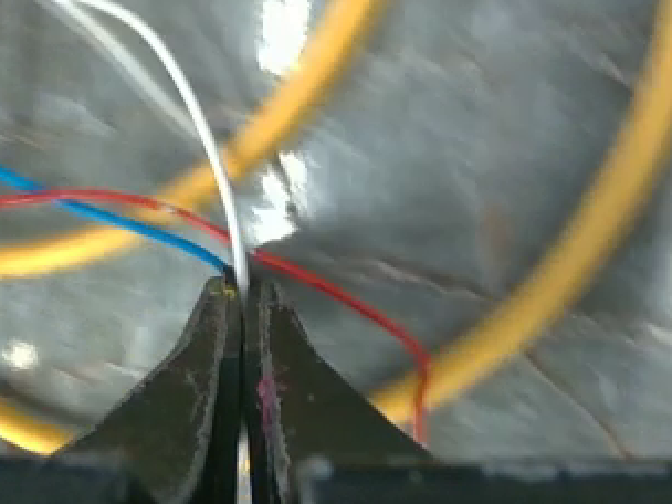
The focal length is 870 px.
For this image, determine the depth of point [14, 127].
Around 0.160 m.
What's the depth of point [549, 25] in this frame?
Around 0.129 m.
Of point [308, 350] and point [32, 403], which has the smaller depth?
Point [308, 350].
